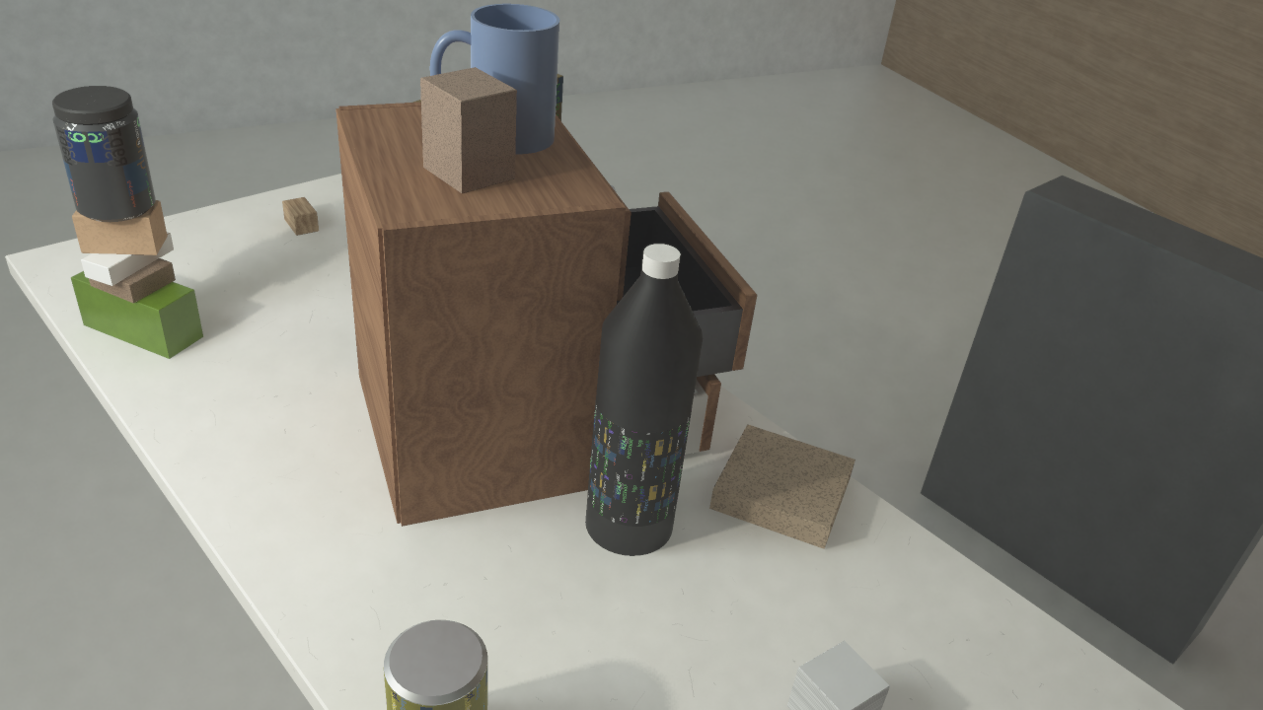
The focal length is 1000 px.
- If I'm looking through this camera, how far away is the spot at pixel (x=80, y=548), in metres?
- 2.07 metres.
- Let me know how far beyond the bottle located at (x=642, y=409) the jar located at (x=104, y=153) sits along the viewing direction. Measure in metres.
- 0.16 metres.
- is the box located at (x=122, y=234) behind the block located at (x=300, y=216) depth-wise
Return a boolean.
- False
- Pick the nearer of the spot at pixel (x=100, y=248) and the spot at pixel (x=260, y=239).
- The spot at pixel (x=100, y=248).
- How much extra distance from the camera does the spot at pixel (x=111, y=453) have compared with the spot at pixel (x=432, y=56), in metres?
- 1.42 metres.
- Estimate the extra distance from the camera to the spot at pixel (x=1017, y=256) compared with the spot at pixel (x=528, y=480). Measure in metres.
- 1.04 metres.
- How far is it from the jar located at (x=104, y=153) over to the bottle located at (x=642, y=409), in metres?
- 0.63 metres.
